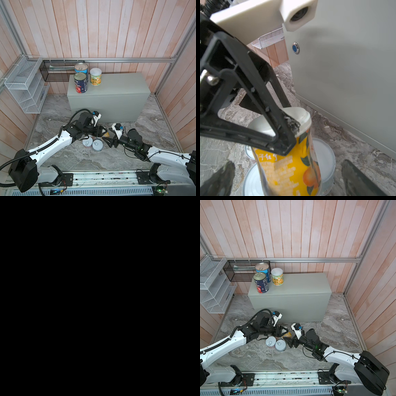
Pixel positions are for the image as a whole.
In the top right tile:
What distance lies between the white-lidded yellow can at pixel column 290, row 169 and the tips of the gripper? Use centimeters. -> approx. 0.5 cm
